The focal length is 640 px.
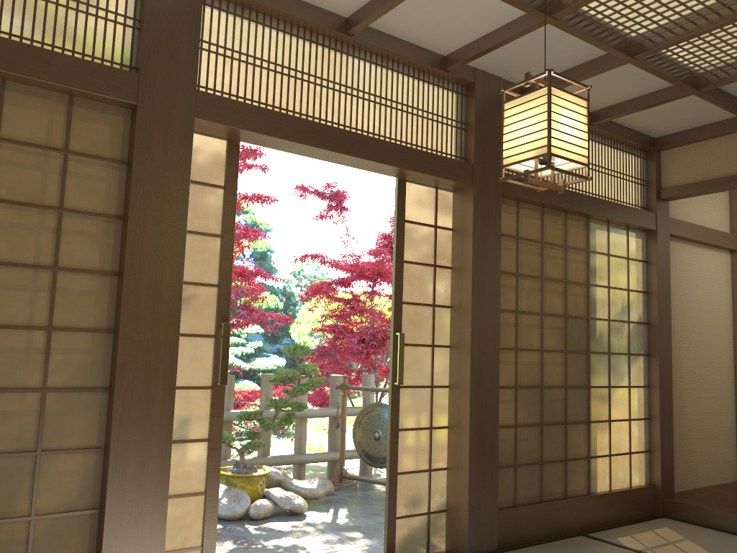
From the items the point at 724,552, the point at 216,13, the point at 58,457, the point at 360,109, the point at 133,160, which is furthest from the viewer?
the point at 724,552

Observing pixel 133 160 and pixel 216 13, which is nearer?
pixel 133 160

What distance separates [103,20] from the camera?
2.84 metres

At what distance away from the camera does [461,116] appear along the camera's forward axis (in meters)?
4.09

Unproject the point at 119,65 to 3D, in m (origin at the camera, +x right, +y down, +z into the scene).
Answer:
(-1.12, -0.95, 2.87)

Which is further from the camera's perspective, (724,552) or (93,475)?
(724,552)

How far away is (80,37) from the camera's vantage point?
9.12ft

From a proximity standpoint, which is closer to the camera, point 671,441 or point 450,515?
point 450,515

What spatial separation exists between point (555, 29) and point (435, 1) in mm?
733

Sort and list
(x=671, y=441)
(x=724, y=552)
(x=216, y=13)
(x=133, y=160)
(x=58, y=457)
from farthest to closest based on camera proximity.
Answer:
(x=671, y=441), (x=724, y=552), (x=216, y=13), (x=133, y=160), (x=58, y=457)

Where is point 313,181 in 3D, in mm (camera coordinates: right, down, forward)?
(-903, -1553, 10472)

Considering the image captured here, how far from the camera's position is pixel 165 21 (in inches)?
115

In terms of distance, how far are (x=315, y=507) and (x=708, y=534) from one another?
2.89 m

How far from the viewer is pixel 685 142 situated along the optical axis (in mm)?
5019

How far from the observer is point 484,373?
391 centimetres

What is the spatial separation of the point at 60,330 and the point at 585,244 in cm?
360

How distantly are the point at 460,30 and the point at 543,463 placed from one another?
2.81 metres

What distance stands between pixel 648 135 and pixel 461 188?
2.10 m

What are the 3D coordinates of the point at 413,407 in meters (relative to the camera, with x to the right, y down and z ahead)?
(0.27, 0.79, 3.83)

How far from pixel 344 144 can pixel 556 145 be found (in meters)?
1.50

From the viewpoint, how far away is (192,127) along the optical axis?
295 centimetres

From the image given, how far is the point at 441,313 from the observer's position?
13.2ft

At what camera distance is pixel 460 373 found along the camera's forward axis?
391cm
